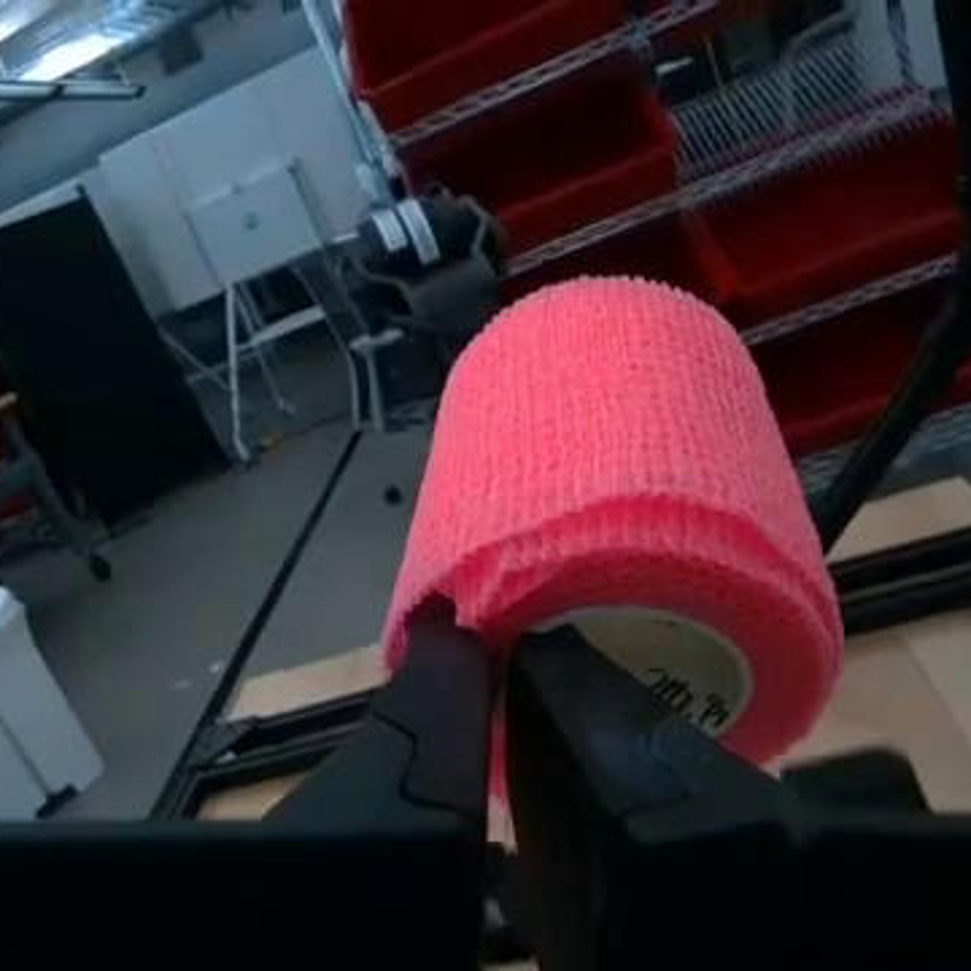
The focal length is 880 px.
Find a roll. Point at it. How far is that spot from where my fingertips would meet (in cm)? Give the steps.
Where the fingertips would meet: pixel (499, 646), depth ≈ 11.0 cm
Roll: pixel (613, 524), depth ≈ 9.5 cm
Ahead = object depth - fingertip depth = 9.5 - 11.0 = -1.5 cm
Right of the fingertips ≈ 1.1 cm
Down from the fingertips ≈ -1.6 cm
Total distance = sqrt(ahead^2 + right^2 + down^2) = sqrt((-1.5)^2 + 1.1^2 + (-1.6)^2) = 2.5 cm
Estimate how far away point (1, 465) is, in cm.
415.1
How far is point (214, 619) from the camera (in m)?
3.219
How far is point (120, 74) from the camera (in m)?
5.183
